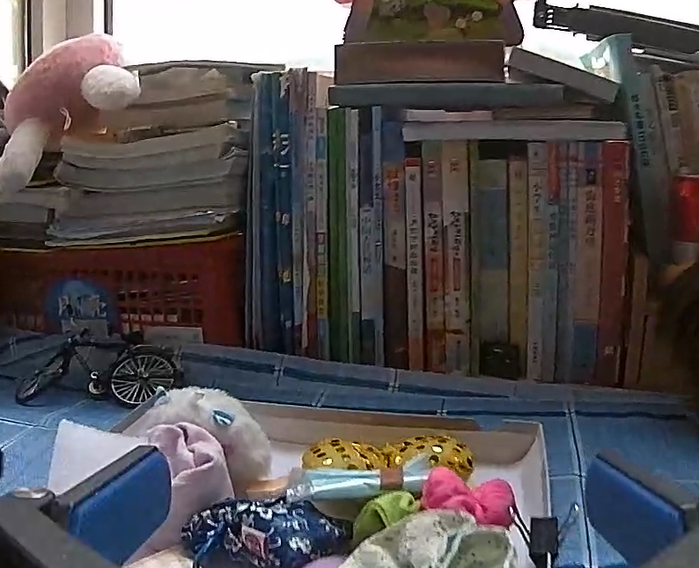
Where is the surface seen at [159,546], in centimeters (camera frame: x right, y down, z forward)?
(-11.1, 15.1, 34.9)

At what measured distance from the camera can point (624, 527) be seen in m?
0.107

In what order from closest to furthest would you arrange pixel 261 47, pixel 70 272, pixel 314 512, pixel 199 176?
pixel 314 512, pixel 199 176, pixel 70 272, pixel 261 47

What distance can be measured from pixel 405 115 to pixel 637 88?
0.221 metres

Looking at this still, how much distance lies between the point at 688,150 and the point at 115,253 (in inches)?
22.75

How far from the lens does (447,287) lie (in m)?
0.632

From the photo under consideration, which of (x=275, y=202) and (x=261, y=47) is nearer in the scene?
(x=275, y=202)

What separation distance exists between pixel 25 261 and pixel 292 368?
33.4cm

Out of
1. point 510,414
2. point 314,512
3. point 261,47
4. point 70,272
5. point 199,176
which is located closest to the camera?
point 314,512

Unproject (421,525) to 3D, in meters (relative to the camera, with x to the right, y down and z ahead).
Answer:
(0.032, 0.111, 0.289)

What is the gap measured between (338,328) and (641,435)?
30.8 cm

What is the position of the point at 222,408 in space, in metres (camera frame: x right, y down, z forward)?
(-0.084, 0.081, 0.423)

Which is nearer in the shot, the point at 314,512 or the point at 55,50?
the point at 314,512

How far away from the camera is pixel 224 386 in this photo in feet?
2.010

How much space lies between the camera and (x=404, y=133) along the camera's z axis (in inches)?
23.49

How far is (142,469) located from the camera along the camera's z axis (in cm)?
11.8

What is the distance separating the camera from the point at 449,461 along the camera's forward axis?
0.385m

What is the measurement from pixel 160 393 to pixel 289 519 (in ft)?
0.505

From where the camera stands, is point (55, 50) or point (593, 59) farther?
point (55, 50)

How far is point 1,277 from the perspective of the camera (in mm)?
696

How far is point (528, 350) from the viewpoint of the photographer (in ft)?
2.076

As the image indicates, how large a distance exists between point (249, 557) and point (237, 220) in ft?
1.209

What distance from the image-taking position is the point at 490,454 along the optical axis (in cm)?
45.4
